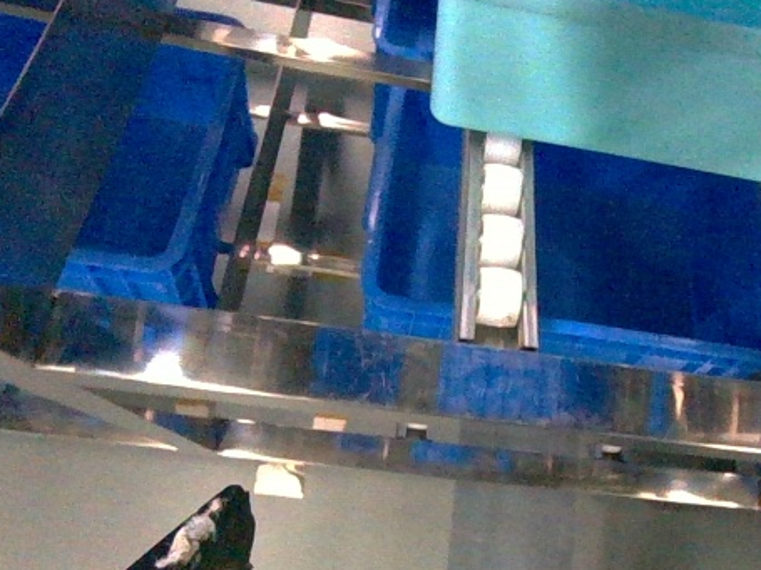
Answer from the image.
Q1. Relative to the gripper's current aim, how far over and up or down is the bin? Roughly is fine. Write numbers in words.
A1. right by ten centimetres / up by four centimetres

